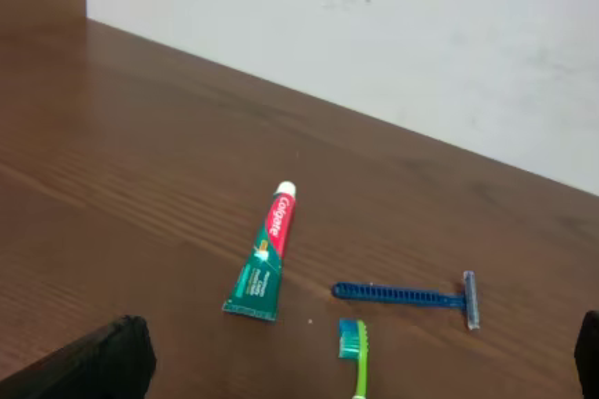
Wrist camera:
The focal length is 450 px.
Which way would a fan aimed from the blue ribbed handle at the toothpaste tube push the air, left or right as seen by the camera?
Left.

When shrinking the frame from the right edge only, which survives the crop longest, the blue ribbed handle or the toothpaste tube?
The toothpaste tube.

